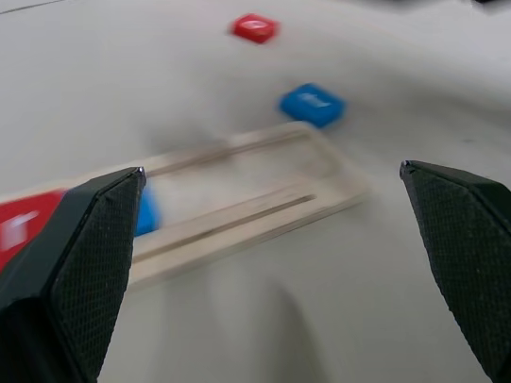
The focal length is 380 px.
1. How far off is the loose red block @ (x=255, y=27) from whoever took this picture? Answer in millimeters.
About 295 mm.
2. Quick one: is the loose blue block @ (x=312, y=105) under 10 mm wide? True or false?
False.
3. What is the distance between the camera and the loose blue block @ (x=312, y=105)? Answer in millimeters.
About 223 mm.
